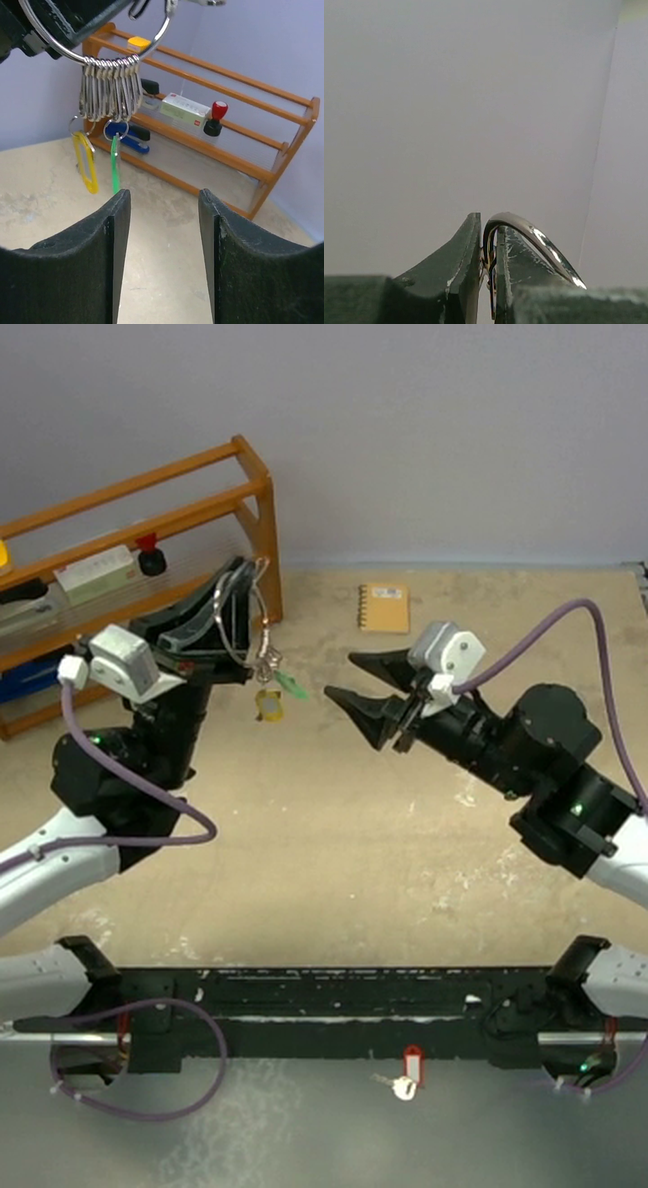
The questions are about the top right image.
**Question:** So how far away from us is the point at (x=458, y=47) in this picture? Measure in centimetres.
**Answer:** Approximately 66.9 centimetres.

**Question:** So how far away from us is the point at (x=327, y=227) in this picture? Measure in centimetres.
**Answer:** Approximately 58.6 centimetres.

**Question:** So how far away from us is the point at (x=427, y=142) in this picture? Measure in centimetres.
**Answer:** Approximately 66.1 centimetres.

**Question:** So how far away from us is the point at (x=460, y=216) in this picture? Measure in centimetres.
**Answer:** Approximately 72.0 centimetres.

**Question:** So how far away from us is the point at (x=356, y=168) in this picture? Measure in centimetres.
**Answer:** Approximately 59.8 centimetres.

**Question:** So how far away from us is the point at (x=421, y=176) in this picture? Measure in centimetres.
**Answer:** Approximately 66.3 centimetres.

